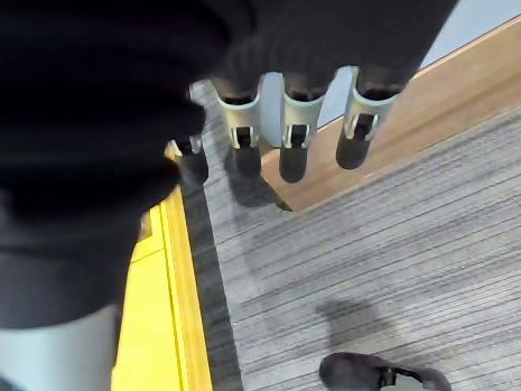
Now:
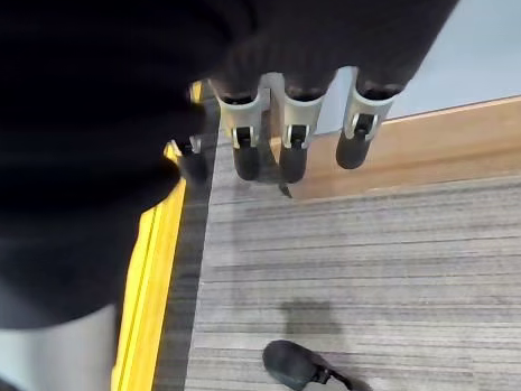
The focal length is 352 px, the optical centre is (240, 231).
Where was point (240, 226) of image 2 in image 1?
[252, 255]
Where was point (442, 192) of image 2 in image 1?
[434, 154]
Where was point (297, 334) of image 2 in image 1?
[346, 342]
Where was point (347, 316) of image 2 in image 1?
[389, 307]
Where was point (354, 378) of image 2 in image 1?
[420, 367]
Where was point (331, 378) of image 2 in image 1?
[397, 376]
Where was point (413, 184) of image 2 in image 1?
[404, 156]
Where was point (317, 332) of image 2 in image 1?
[365, 333]
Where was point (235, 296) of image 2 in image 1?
[271, 325]
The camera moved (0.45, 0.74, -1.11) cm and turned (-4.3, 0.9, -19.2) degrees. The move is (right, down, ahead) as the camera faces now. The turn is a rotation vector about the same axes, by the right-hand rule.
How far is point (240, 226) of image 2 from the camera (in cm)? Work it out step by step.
Match in image 1: (252, 255)
Lens distortion: small
Without the rotation = (252, 255) rotated by (4.3, -0.9, 19.2) degrees = (242, 231)
Shift in y = 231 - 226 = 5 px, too small to triangulate
Depth by eye ~ 71.0 cm
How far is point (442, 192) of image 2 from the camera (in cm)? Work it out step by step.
Match in image 1: (434, 154)
Lens distortion: small
Without the rotation = (434, 154) rotated by (4.3, -0.9, 19.2) degrees = (448, 195)
Shift in x = 448 - 442 = 6 px, too small to triangulate
Depth by eye ~ 62.9 cm
